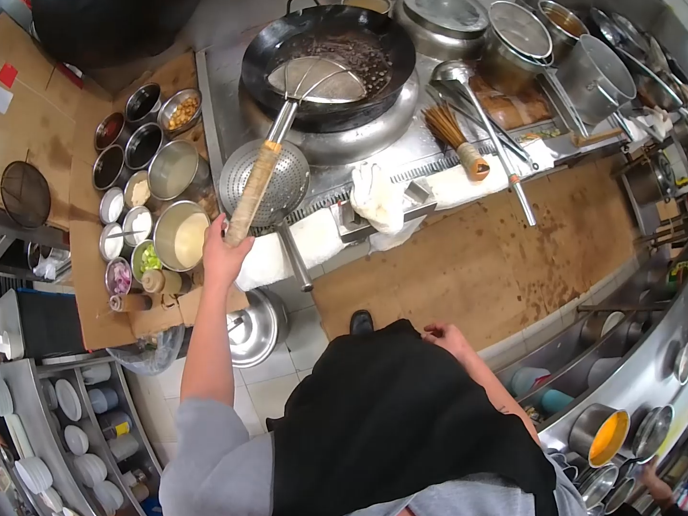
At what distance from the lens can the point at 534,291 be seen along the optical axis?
4.469ft

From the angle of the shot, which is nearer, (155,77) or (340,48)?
(340,48)

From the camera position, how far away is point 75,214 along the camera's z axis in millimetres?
573

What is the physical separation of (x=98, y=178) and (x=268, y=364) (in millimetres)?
1140

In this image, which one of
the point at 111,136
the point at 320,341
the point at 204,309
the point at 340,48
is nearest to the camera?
the point at 204,309

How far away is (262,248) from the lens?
0.688 m

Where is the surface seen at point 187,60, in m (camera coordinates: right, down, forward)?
(-0.591, -0.742, 0.813)

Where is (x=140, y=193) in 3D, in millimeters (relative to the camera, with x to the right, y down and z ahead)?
(-608, -188, 713)

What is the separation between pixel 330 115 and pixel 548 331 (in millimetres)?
1560

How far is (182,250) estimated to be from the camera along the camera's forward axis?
2.329 feet

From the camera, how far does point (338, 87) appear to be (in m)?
0.570

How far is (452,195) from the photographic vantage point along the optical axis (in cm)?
69.6

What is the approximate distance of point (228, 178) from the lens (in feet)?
2.319

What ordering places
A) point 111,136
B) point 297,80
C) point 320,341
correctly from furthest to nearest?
point 320,341 > point 111,136 > point 297,80

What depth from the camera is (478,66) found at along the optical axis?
774 mm

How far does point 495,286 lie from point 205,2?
1828 millimetres

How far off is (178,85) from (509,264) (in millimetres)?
1715

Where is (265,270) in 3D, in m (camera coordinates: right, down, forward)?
(-0.185, 0.030, 0.680)

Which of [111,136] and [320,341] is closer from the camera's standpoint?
[111,136]

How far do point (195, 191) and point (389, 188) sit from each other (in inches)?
20.35

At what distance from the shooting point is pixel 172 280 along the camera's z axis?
68.0cm

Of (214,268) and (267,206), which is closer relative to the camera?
(214,268)

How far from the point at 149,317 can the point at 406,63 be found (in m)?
0.961
